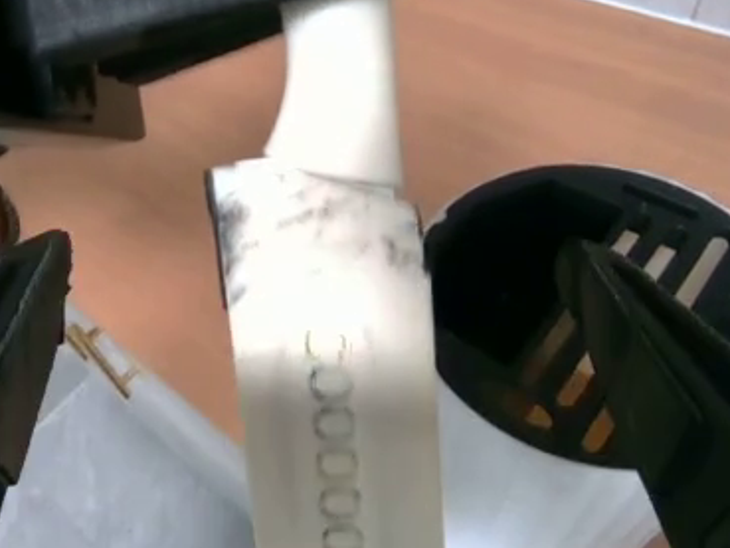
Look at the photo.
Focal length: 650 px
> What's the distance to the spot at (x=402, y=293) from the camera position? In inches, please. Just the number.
5.1
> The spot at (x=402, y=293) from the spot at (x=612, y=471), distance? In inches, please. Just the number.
5.7
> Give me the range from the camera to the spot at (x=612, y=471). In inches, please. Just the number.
9.3
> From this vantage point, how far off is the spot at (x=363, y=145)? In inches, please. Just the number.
5.2
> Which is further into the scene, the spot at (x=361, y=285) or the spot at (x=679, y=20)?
spot at (x=679, y=20)
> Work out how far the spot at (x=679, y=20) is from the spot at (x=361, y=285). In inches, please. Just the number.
27.0
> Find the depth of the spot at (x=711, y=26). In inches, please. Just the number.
26.5
